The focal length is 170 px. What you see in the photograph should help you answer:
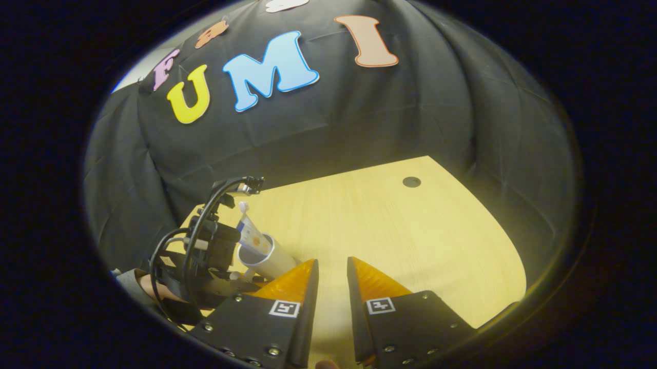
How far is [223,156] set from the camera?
644 millimetres

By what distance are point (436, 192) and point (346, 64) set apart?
1.667 ft

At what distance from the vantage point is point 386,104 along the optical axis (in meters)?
0.450

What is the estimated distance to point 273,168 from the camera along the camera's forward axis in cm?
64.9

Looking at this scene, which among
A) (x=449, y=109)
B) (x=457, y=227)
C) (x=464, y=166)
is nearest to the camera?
(x=457, y=227)

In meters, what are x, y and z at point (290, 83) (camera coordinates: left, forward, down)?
(0.128, 0.439, -0.405)

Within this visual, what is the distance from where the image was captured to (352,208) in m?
0.415

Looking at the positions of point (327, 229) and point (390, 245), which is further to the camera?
point (327, 229)

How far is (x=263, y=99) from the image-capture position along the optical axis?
49.2 centimetres

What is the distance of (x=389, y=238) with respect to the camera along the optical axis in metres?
0.305

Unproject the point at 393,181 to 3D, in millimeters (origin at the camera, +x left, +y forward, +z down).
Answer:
(-191, 462, -26)

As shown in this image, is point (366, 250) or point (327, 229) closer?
point (366, 250)

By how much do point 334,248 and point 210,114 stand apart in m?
0.788

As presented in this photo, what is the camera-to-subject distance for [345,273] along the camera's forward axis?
26.1cm

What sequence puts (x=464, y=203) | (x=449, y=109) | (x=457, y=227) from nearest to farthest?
(x=457, y=227), (x=464, y=203), (x=449, y=109)

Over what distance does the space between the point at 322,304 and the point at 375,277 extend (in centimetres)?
18.8

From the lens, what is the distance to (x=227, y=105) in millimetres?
512

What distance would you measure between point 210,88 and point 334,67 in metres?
0.558

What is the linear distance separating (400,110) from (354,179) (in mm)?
313

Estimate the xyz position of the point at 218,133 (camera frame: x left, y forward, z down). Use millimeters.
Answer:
(498, 584, -287)

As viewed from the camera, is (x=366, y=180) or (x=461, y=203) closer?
(x=461, y=203)

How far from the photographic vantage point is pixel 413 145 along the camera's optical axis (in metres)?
0.527

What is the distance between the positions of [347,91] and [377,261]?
528 mm
